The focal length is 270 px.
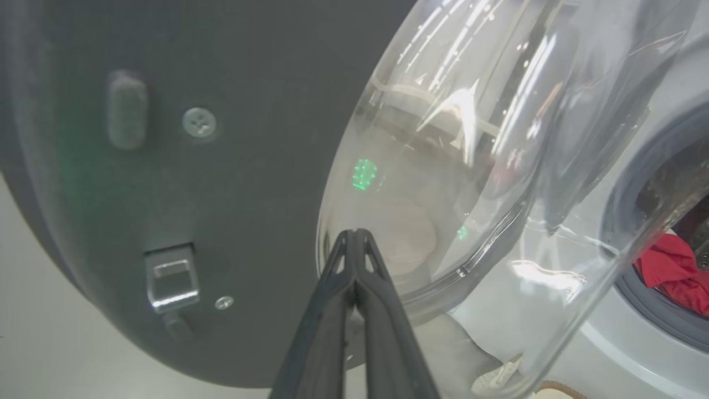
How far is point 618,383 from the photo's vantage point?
41.0 centimetres
